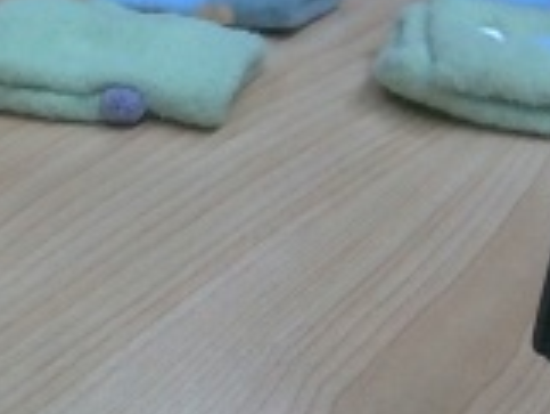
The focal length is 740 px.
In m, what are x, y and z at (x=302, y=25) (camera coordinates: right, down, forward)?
(0.011, -0.081, 0.340)

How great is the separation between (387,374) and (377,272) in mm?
36

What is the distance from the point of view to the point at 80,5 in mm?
287

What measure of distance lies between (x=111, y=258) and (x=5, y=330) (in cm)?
3.7

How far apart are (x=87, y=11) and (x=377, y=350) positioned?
17.8cm

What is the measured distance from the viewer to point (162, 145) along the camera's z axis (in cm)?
25.0

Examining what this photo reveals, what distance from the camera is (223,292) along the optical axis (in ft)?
0.637

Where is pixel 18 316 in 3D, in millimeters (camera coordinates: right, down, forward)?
(-64, 28, 178)

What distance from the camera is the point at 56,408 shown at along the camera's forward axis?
0.517 ft

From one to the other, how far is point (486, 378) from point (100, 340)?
0.088m

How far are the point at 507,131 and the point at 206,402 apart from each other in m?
0.160

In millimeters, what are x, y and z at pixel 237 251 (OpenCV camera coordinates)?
(-11, 12, 209)

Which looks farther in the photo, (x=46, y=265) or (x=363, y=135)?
(x=363, y=135)

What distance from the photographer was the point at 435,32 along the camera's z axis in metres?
0.276

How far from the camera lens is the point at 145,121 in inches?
10.31

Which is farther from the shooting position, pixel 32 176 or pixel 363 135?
pixel 363 135

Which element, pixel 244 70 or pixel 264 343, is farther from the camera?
pixel 244 70

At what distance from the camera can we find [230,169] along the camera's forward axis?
0.241m

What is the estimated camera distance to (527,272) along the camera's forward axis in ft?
0.702

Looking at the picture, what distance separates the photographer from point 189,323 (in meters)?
0.184

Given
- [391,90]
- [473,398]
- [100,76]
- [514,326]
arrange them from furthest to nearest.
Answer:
[391,90] > [100,76] > [514,326] > [473,398]

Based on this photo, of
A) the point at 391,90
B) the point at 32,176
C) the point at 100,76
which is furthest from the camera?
the point at 391,90

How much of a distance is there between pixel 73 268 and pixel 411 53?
0.471 feet
